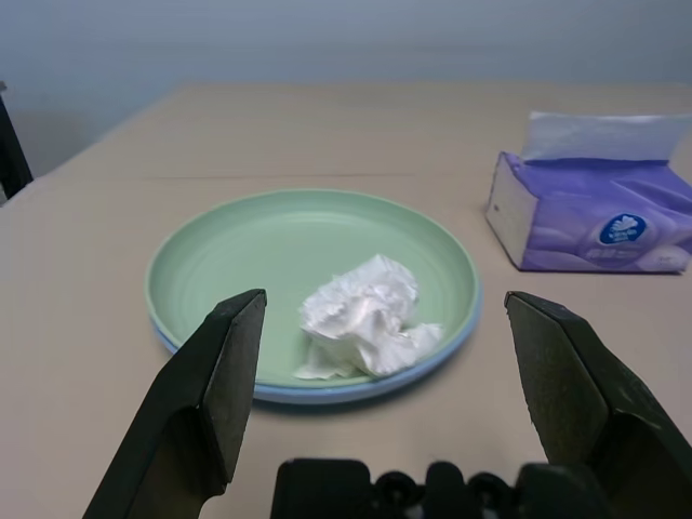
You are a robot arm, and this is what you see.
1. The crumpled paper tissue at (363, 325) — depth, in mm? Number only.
186
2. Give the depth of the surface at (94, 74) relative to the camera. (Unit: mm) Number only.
1012
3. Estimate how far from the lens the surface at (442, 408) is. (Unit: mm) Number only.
198
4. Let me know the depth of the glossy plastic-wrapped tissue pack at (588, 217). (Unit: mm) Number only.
271
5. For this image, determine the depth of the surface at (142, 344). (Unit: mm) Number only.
233
